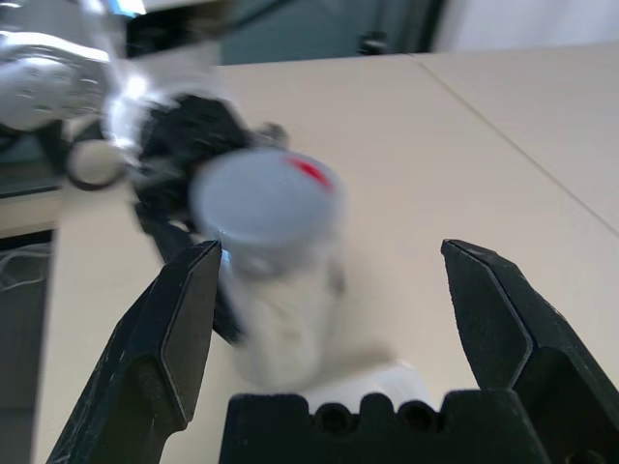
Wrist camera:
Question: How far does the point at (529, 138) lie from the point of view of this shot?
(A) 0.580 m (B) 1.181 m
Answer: A

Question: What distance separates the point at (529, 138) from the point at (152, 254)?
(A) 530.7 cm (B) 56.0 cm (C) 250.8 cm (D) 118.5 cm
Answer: B

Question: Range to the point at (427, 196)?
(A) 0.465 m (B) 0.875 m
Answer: A

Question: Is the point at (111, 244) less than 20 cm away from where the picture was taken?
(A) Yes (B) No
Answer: B

